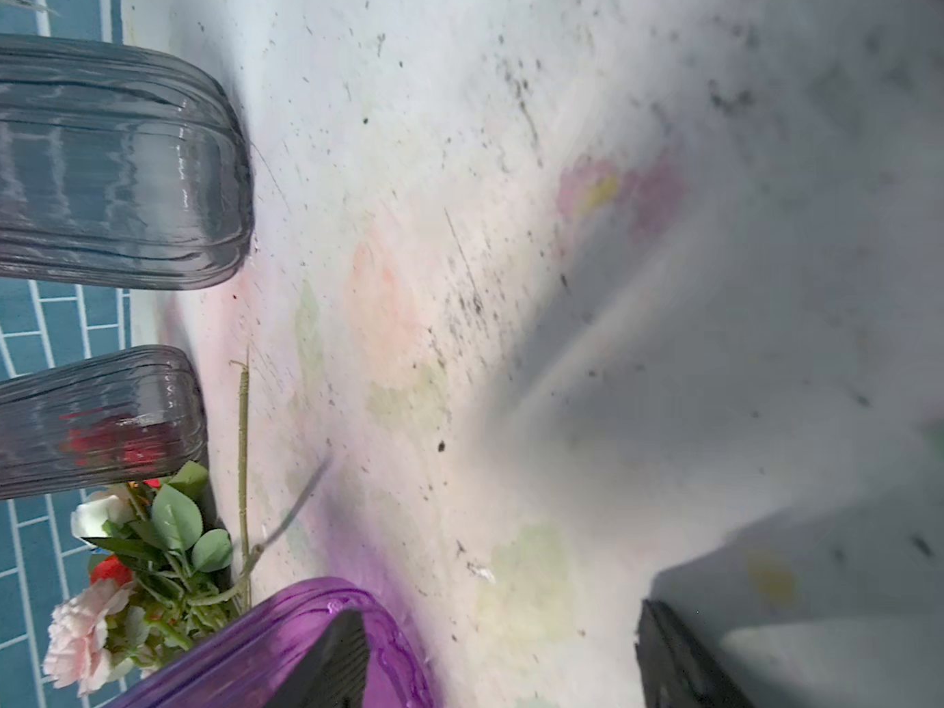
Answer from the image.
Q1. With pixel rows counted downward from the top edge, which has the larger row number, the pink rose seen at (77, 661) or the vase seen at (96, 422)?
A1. The pink rose

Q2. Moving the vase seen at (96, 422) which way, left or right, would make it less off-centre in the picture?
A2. Right

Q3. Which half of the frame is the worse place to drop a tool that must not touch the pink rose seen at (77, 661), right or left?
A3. Left

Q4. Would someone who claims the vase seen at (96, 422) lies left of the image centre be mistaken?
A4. No

